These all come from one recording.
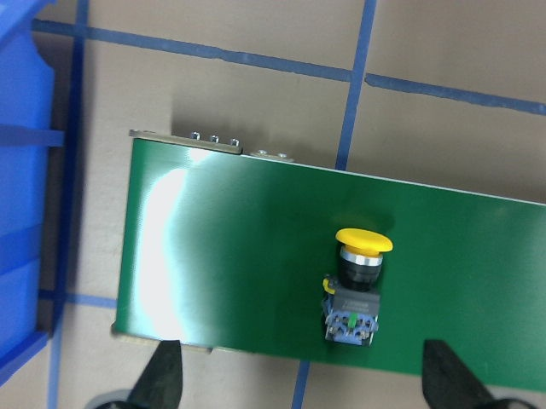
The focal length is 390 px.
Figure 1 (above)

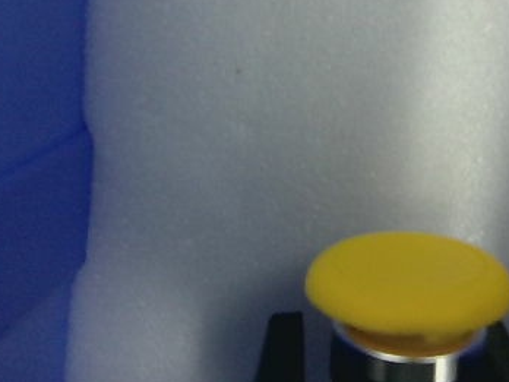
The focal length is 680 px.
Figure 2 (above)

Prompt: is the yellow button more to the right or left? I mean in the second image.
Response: right

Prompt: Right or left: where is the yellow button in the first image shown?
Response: right

